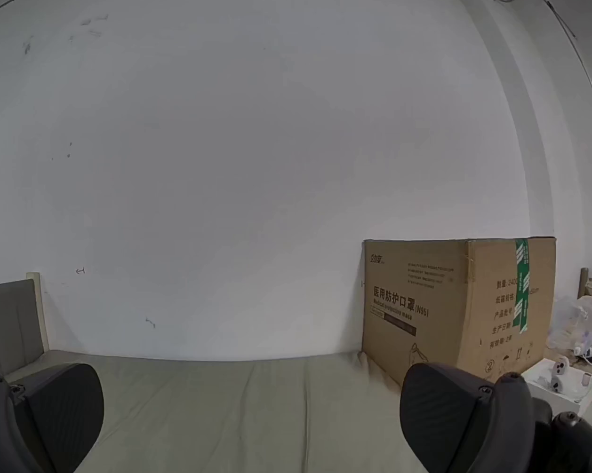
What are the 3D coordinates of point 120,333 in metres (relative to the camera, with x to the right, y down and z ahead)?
(-0.742, 0.426, 0.930)

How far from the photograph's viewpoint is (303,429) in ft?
1.900

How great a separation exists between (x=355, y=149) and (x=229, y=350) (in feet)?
3.390

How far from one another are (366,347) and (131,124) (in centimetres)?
143.4

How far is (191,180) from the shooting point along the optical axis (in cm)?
101.4

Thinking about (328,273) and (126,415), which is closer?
(126,415)

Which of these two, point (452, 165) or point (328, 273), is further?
point (452, 165)

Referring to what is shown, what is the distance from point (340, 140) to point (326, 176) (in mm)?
187

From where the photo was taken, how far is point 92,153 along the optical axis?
919mm

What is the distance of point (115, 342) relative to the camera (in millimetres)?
922

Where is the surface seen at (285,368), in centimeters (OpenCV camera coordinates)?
(-2.7, 51.1, 96.0)

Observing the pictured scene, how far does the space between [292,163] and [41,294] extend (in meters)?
1.331

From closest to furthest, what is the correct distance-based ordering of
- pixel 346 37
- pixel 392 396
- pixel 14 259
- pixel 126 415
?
pixel 126 415, pixel 392 396, pixel 14 259, pixel 346 37

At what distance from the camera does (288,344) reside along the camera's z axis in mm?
1082

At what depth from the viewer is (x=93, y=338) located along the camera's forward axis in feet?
2.945

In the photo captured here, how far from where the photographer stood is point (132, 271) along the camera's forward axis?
0.953 metres

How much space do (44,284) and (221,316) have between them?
88.7cm

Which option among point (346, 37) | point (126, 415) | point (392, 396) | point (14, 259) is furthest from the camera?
point (346, 37)

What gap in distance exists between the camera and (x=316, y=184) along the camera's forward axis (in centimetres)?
112.3

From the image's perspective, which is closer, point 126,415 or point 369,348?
point 126,415

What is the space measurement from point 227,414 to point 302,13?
1817mm

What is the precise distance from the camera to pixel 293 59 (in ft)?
3.677

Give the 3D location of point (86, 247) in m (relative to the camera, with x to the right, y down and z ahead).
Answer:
(-0.895, 0.043, 0.907)
